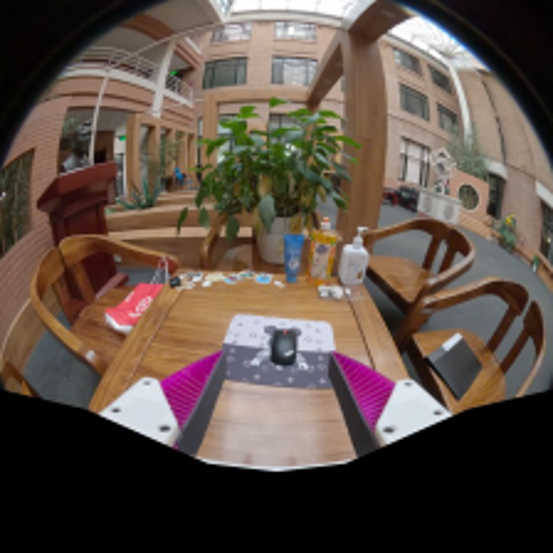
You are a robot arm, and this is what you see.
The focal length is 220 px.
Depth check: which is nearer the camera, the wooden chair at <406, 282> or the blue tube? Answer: It looks like the blue tube is nearer.
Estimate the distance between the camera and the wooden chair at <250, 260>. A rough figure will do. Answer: It's 1.26 metres away.
